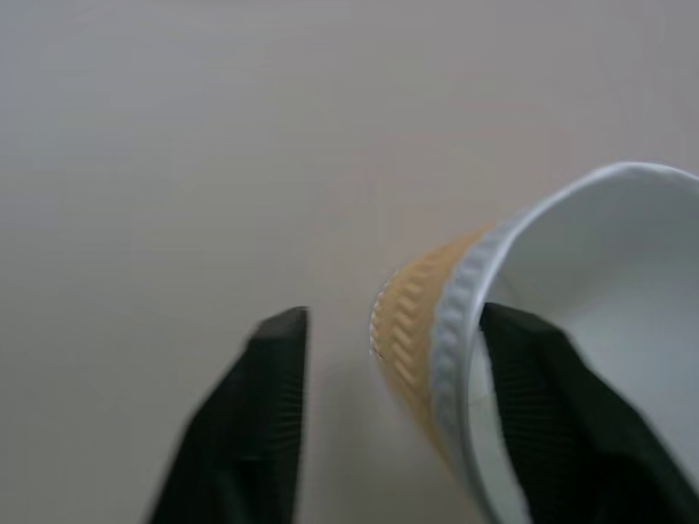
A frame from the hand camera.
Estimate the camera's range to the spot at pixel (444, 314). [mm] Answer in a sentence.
It's about 86 millimetres away.
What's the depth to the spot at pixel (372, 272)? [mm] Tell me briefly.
Close to 162 millimetres.
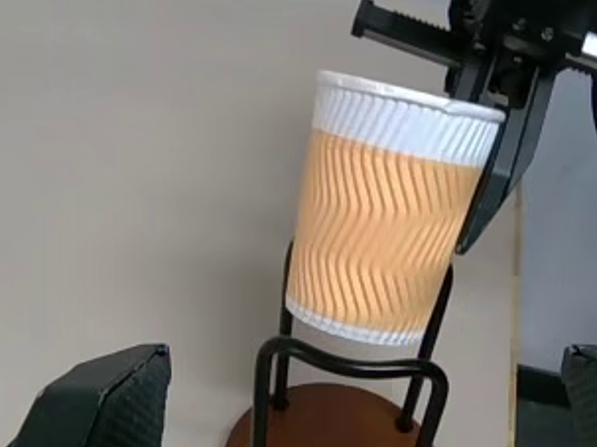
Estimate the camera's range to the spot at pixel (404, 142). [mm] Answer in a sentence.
It's about 246 millimetres away.
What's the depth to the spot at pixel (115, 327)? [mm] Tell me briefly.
Close to 409 millimetres.
